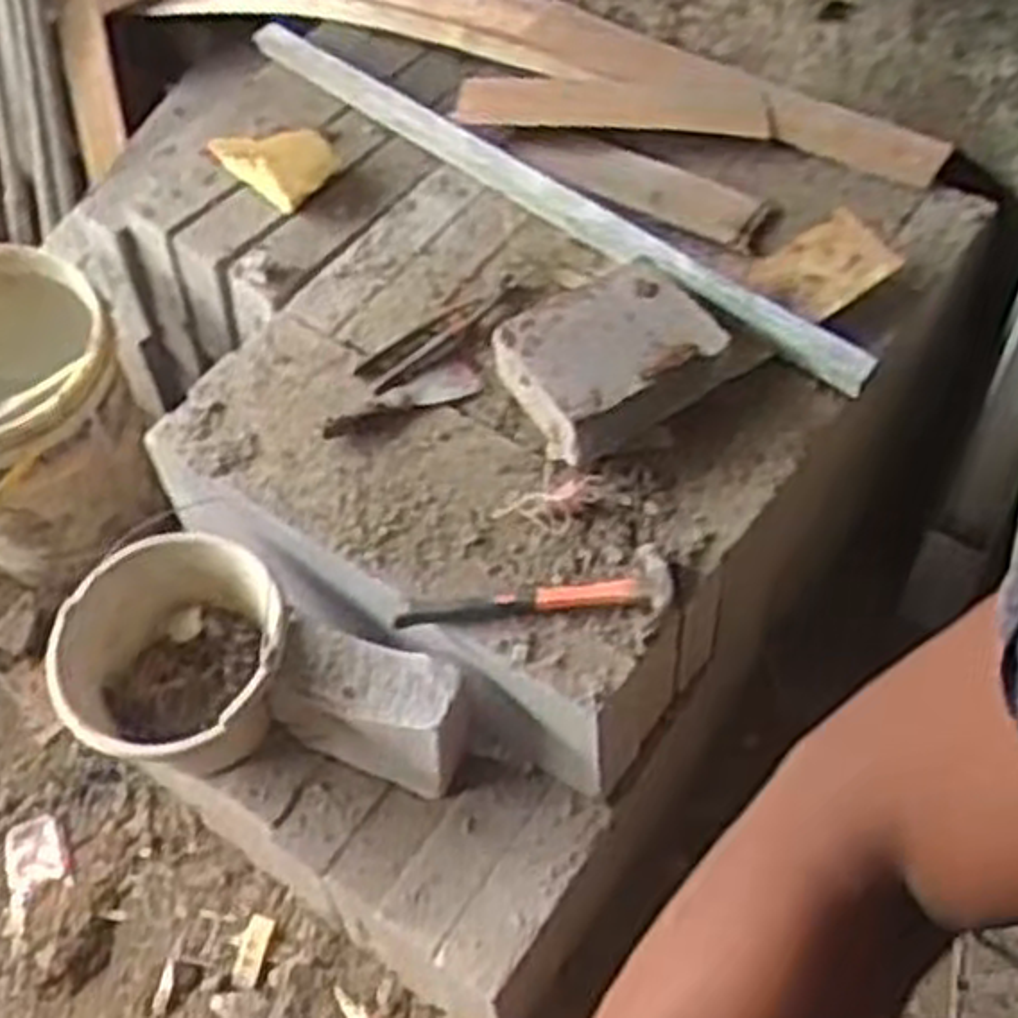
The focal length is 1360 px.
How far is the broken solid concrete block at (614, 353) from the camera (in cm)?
144.2
